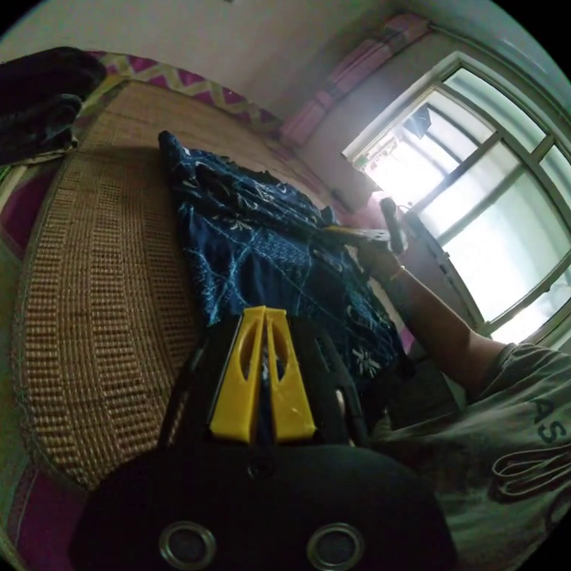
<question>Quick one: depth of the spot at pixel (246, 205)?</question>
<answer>~49 cm.</answer>
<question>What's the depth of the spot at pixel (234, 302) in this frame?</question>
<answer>~31 cm.</answer>
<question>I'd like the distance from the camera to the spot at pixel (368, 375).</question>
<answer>~45 cm.</answer>
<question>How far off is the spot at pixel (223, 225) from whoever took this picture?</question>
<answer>~44 cm.</answer>
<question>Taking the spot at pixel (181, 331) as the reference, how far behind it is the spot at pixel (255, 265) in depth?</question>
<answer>~16 cm.</answer>
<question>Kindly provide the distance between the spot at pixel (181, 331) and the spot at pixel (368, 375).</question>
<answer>~42 cm.</answer>
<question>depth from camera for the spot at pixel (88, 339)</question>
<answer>~16 cm.</answer>
